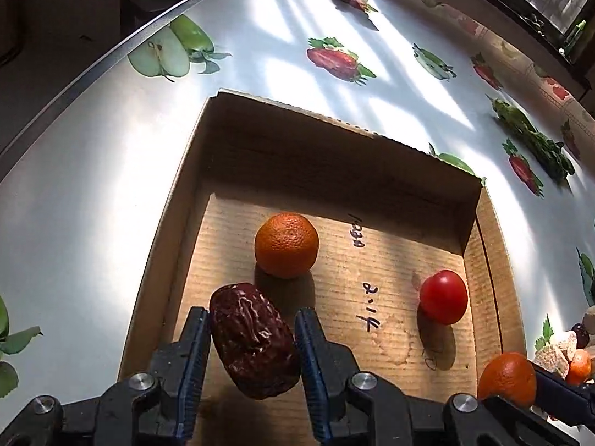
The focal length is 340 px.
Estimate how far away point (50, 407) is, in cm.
6.2
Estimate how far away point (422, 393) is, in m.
0.151
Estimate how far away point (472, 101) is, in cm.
35.6
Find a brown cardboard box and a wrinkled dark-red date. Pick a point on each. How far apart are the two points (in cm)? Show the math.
Brown cardboard box: at (370, 320), depth ≈ 16.7 cm
Wrinkled dark-red date: at (253, 348), depth ≈ 9.6 cm
Offset in the image plane ≈ 6.4 cm
Depth offset = 16.7 − 9.6 = 7.1 cm
Total distance = √(offset in the image plane² + depth offset²) = √(6.4² + 7.1²) = 9.6 cm
